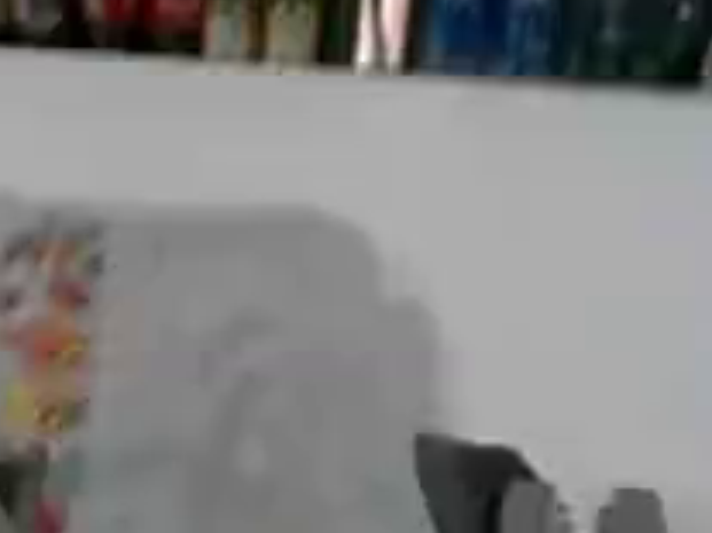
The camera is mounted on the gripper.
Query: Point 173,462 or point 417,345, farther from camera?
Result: point 417,345
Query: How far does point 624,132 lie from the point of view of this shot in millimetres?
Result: 498 millimetres
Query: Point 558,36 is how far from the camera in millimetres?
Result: 1303 millimetres
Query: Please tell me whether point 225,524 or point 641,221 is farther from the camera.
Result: point 641,221
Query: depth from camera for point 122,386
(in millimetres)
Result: 336 millimetres
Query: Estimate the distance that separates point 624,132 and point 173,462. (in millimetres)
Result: 270 millimetres
